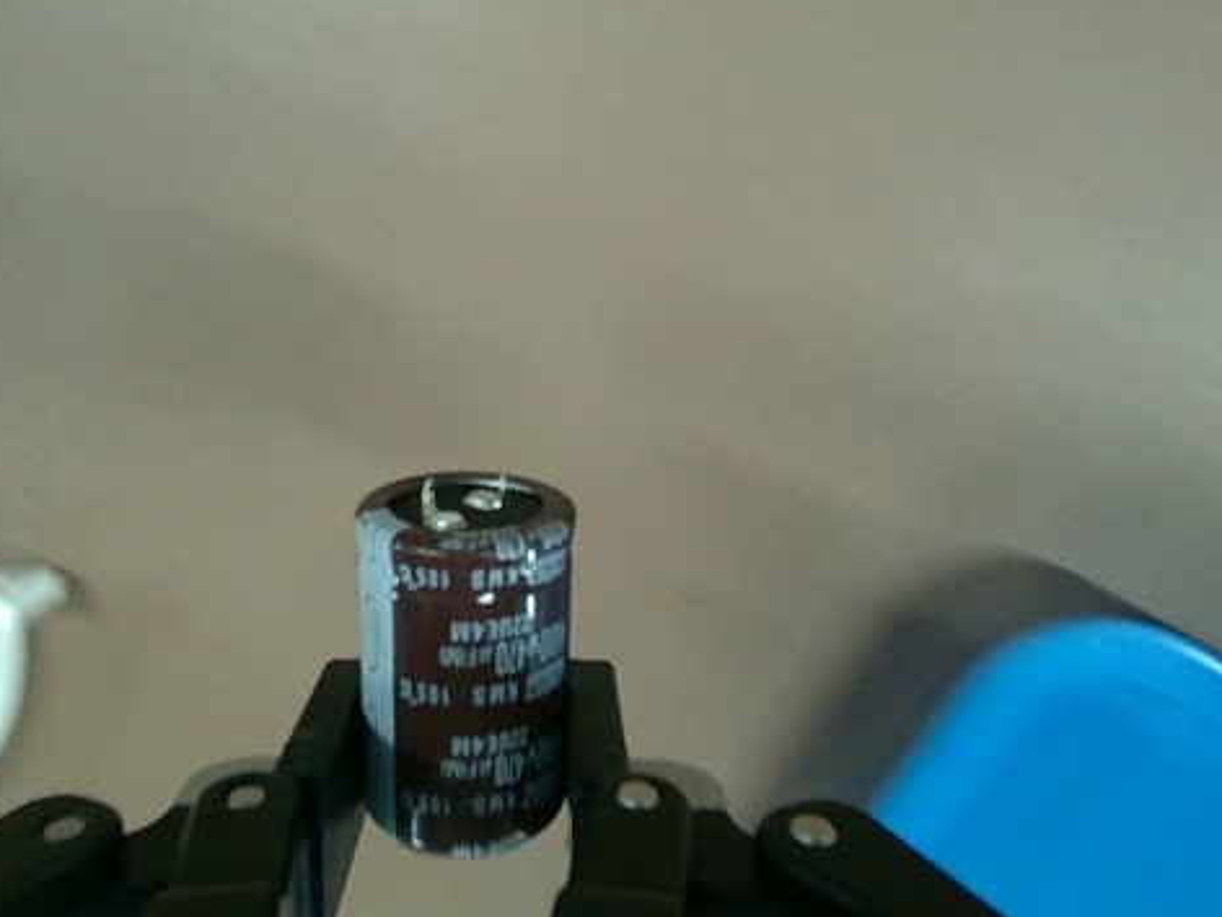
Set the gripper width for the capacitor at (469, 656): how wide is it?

1.1 inches

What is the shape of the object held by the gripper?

The object held by the gripper is cylindrical.

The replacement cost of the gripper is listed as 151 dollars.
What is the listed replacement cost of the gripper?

The listed replacement cost of the gripper is 151 dollars.

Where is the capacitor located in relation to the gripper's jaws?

The capacitor is between the two black jaws of the gripper.

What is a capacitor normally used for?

A capacitor is normally used to store and release electrical energy in a circuit.

